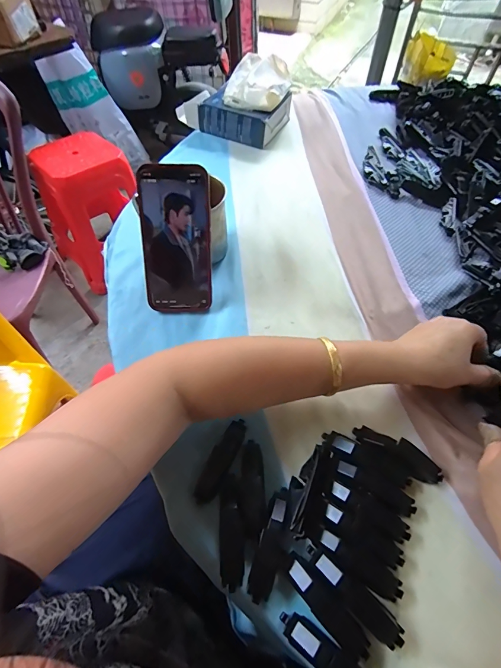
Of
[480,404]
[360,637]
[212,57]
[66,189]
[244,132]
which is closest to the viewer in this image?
[360,637]

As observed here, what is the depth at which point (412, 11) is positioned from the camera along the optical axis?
191.4 cm

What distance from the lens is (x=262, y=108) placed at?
639 millimetres

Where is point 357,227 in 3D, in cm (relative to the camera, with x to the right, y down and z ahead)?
(15.9, -15.8, 51.5)

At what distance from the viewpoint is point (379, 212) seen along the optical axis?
1.845 ft

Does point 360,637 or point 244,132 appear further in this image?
point 244,132

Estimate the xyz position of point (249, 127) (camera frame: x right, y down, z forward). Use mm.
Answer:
(-2, -387, 651)

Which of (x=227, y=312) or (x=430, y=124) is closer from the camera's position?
(x=227, y=312)

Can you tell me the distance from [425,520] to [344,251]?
0.33 meters

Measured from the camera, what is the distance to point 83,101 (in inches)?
71.85

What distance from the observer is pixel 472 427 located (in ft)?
1.12

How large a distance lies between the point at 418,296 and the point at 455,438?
0.18 meters

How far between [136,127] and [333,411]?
7.928 feet

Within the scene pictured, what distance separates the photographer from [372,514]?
28.4 cm

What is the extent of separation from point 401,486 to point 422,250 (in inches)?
13.59

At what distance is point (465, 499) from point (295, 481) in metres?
0.15

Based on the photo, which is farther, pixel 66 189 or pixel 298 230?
pixel 66 189

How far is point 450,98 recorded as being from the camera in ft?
2.24

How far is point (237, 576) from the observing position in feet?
0.89

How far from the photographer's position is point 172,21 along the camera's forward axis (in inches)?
85.67

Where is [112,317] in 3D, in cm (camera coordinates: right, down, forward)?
(-17.0, -2.1, 42.7)

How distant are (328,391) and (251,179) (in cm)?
42.8

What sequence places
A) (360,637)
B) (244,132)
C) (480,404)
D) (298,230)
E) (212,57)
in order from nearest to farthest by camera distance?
(360,637) → (480,404) → (298,230) → (244,132) → (212,57)
